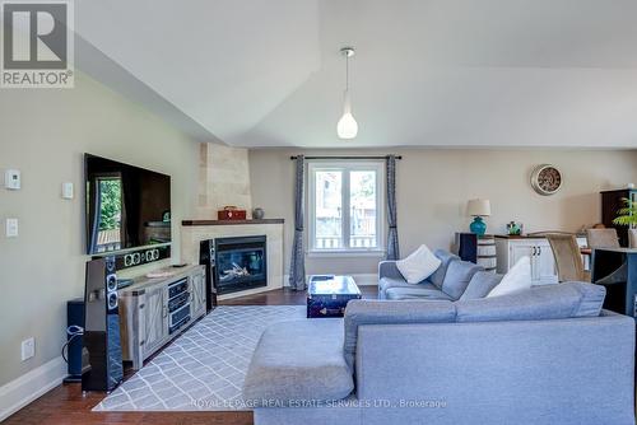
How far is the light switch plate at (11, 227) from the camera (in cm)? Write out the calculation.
Opposite edges: (12, 218), (12, 237)
True size ≈ 12.8 cm
Size in the image = 237 - 218 = 19 px
Focal length ≈ 340 px
Depth = focal length · true size / size in the image = 340 · 12.8 / 19 = 229.1 cm
